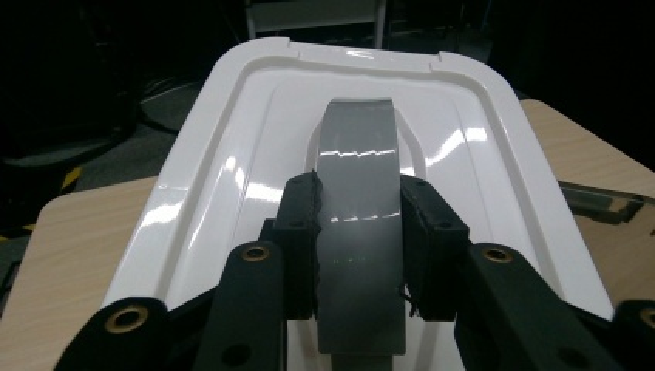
Query: What's the camera depth reading for the spot at [580, 343]? (in meters)
Result: About 0.05 m.
Query: am i right that the spot at [447, 39] is further from camera than the spot at [201, 313]
Result: Yep.
Query: Depth of the spot at [42, 112] from the viewer? (in meters)
Result: About 1.38 m.
Query: How much distance lies between the spot at [623, 231] and the spot at [76, 146], point to point? (in meters)
Result: About 1.86 m.
Query: The spot at [623, 231] or the spot at [76, 146], farther from camera?
Result: The spot at [76, 146].
Query: What's the straight distance from the spot at [580, 343] over to the spot at [42, 112]? (in meters)
Result: About 1.84 m.
Query: Does the spot at [3, 203] fall at a range of less than 2 m from the camera?
Result: Yep.
